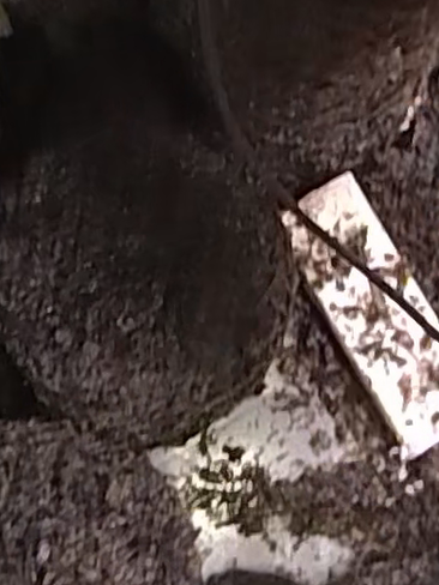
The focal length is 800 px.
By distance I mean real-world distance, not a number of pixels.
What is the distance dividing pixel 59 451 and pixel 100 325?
87 mm

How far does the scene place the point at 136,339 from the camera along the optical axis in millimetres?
495

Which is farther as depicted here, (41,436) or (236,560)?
(236,560)

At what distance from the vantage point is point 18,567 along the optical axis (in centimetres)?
47.4

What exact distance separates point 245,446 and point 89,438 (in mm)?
130

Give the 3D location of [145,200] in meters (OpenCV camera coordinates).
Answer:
(-0.049, -0.061, 0.529)

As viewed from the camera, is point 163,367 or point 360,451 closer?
point 163,367

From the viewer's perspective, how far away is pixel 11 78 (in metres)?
0.641

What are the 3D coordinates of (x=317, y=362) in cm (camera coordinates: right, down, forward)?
(7.3, 5.2, 59.7)

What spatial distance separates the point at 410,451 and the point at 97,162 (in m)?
0.300

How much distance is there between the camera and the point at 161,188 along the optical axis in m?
0.534

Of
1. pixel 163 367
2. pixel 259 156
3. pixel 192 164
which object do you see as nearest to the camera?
pixel 163 367

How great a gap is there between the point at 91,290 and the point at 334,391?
20.3 cm

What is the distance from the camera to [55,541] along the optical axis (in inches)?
19.03

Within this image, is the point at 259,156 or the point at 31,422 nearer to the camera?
the point at 31,422

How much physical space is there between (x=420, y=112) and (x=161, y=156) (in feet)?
0.736

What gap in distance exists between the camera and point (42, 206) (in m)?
0.517

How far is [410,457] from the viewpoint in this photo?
57.8 cm

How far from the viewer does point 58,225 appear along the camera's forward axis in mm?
512

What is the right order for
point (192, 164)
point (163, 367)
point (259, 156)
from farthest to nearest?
point (259, 156) > point (192, 164) > point (163, 367)

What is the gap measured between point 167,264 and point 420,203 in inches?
8.88

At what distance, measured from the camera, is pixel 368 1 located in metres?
0.327

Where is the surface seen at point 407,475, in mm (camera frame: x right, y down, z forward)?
(135, 132, 579)
